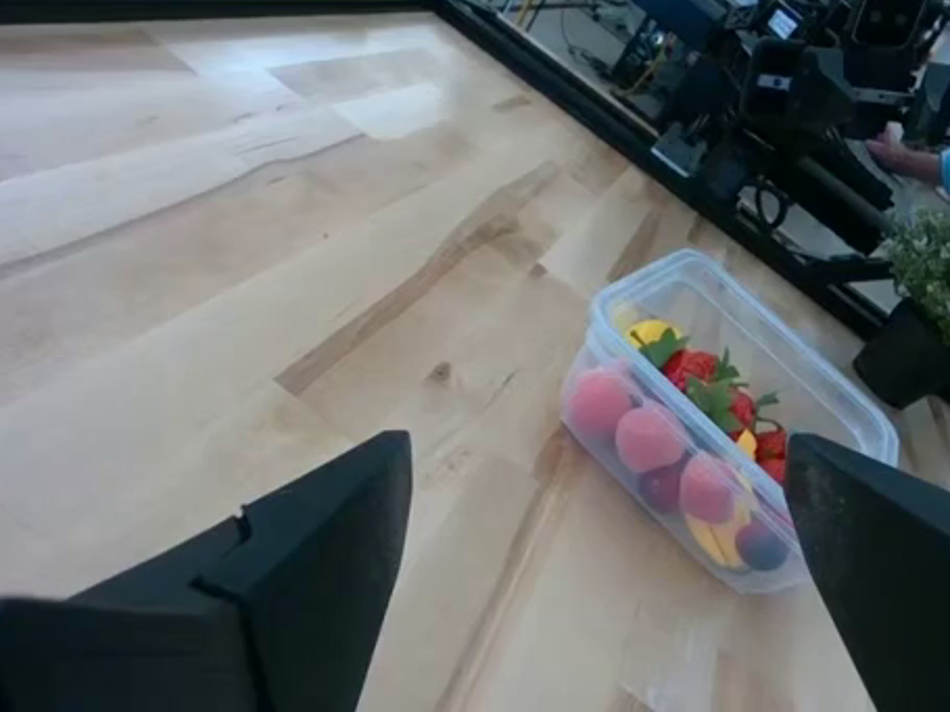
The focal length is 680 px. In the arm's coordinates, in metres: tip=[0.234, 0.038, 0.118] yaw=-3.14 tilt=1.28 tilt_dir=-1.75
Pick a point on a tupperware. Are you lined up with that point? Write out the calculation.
Tupperware: at (721, 439)
Spot straight below the gripper: below the picture
Error right in the picture ≈ 0.132 m
Error up in the picture ≈ 0.133 m
Picture right, in the arm's axes = (cos(yaw), sin(yaw)) = (cos(-3.14), sin(-3.14)) = (-1.000, -0.002)
Picture up, in the arm's axes = (-sin(yaw), cos(yaw)) = (0.002, -1.000)
Move = error right × picture right + error up × picture up = 0.132 × (-1.000, -0.002) + 0.133 × (0.002, -1.000) = (-0.132, -0.133) m
Target = tip + move = (0.234, 0.038) + (-0.132, -0.133) = (0.102, -0.095) m
Length of the move = √((-0.132)² + (-0.133)²) = 0.187 m
Lined up (within 0.02 m)? 0.187 ≥ 0.02, so no
